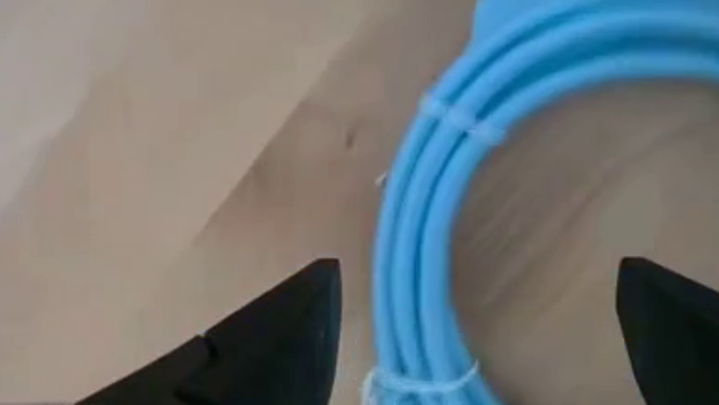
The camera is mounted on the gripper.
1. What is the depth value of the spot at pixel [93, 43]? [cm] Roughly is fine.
Approximately 17cm.
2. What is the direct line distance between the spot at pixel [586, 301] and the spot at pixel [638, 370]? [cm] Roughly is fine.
Approximately 6cm.
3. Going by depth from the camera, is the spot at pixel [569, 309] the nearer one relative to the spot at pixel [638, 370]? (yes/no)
No.
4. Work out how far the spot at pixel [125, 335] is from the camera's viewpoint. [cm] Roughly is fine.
Approximately 18cm.
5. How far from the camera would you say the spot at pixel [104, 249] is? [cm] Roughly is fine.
Approximately 18cm.
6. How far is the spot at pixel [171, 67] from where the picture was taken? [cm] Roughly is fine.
Approximately 17cm.
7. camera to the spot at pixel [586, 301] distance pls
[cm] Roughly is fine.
Approximately 15cm.
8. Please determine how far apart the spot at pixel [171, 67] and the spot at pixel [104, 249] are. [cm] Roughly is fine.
Approximately 5cm.
